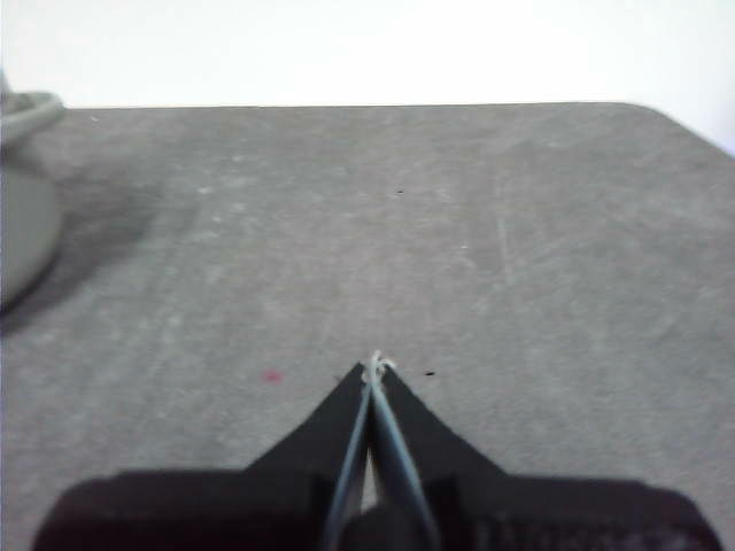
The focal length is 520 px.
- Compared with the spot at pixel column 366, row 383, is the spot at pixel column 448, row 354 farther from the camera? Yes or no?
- yes
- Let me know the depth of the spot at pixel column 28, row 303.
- 0.348 m
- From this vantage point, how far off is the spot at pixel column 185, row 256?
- 0.397 m
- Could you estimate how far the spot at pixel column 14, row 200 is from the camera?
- 0.318 m
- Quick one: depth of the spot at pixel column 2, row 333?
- 0.323 m
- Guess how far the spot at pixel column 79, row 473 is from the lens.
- 0.243 m
